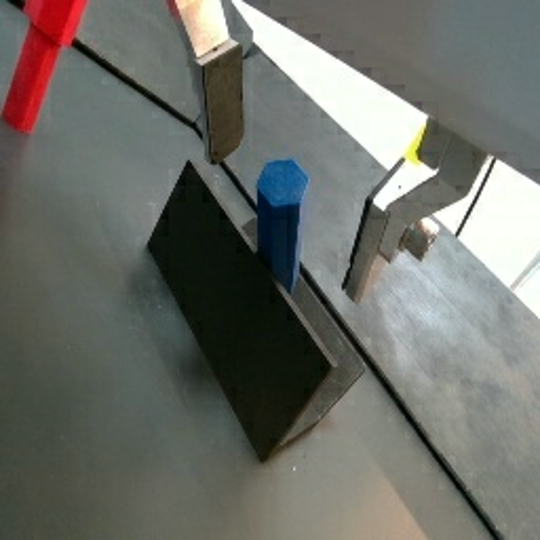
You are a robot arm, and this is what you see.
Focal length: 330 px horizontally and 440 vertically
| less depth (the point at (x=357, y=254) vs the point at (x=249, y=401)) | the point at (x=357, y=254) |
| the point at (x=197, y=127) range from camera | 0.525 m |
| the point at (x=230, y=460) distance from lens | 0.138 m |
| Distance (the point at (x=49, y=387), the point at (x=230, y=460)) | 0.071 m |
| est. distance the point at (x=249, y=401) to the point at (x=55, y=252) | 0.101 m |
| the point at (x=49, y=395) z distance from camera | 0.103 m |
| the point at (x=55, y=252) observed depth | 0.145 m |
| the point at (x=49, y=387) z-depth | 0.105 m |
